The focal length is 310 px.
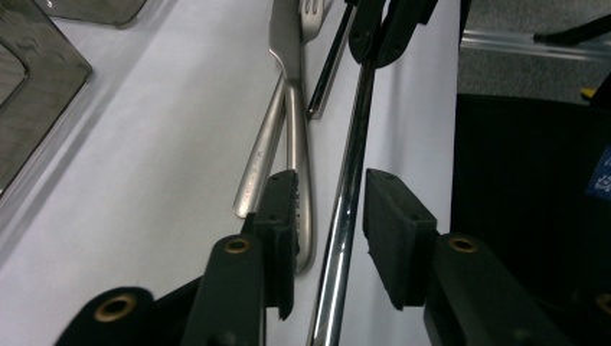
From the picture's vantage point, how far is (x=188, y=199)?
0.562 feet

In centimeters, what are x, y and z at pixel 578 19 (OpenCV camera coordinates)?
(94.5, -53.2, 107.6)

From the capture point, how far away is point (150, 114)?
0.200 metres

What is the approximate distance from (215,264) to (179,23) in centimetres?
23.1

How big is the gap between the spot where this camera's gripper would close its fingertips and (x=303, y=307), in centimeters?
6.3

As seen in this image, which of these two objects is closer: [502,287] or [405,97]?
[502,287]

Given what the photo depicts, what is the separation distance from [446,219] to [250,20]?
0.634 feet

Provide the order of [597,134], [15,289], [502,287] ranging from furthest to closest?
1. [597,134]
2. [15,289]
3. [502,287]

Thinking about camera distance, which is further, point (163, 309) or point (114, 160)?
point (114, 160)

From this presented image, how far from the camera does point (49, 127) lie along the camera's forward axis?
0.195 meters

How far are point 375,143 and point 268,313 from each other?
4.17 inches

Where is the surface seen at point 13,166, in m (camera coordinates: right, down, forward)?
(-0.168, -0.004, 0.179)

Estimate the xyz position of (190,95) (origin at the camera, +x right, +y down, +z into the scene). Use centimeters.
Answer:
(-7.5, -5.1, 20.4)

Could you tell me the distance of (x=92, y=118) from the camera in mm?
201

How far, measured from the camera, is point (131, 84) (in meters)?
0.212

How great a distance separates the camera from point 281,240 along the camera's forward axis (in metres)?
0.074

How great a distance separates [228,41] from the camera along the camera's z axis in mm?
225

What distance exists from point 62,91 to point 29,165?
50 mm

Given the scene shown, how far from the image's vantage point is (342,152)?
17.8cm

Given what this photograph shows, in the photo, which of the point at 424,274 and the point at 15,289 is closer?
the point at 424,274

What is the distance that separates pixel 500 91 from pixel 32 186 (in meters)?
1.129

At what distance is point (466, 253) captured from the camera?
6.5cm

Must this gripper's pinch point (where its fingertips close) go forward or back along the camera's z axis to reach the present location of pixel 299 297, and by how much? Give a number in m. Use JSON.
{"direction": "forward", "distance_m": 0.032}

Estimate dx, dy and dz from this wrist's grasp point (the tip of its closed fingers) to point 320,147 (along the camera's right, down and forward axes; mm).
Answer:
(-1, -22, 67)

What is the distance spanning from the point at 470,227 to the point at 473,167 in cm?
5.1

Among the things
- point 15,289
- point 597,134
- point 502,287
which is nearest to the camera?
point 502,287

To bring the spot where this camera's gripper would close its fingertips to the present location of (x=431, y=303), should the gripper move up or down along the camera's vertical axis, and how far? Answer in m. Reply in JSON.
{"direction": "down", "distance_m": 0.021}
